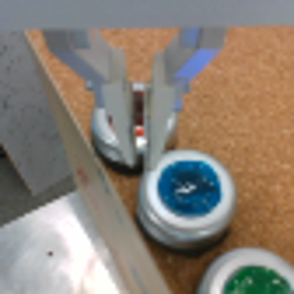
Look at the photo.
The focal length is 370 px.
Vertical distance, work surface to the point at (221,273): 4 cm
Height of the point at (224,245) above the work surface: 0 cm
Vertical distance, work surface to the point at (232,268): 4 cm
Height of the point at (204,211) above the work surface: 4 cm
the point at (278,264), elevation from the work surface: 4 cm
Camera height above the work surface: 27 cm
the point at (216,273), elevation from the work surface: 4 cm
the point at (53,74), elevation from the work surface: 0 cm
